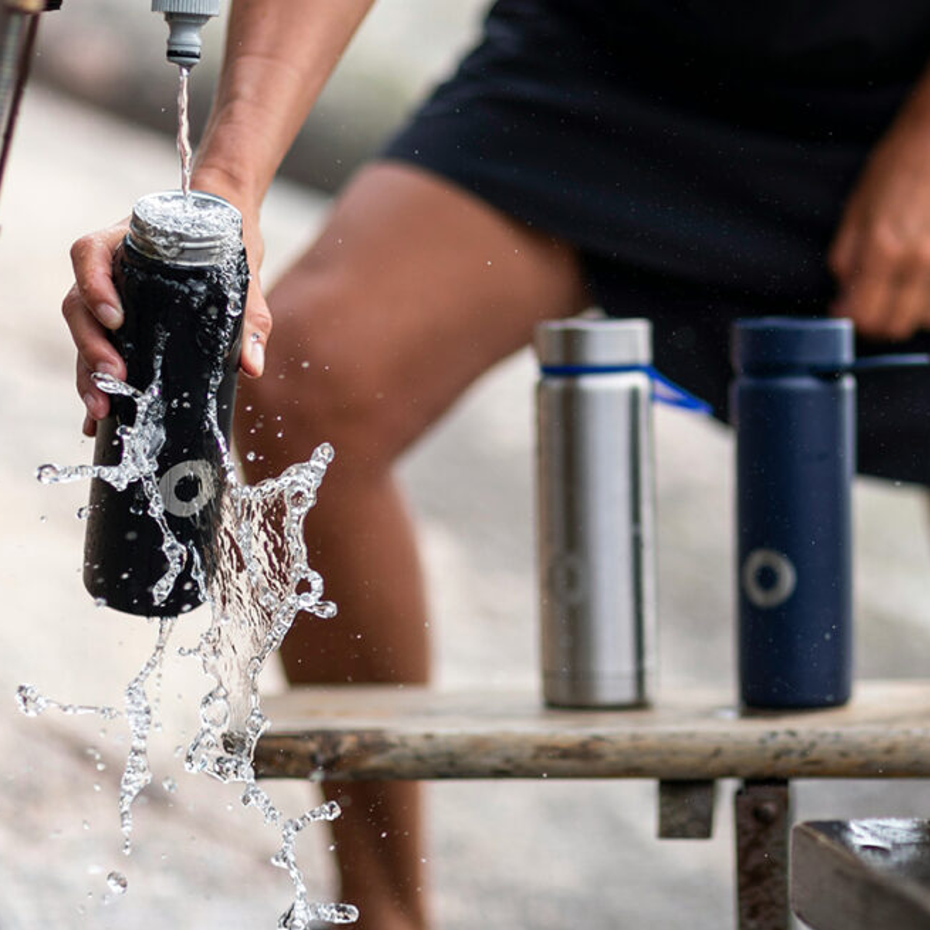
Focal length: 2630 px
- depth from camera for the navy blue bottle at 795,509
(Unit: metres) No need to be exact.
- 1.5 m.
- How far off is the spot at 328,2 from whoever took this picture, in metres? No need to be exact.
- 1.3 m.
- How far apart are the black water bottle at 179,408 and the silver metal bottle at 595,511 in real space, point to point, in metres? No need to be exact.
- 0.4 m.
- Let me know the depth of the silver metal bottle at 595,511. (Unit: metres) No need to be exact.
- 1.5 m.
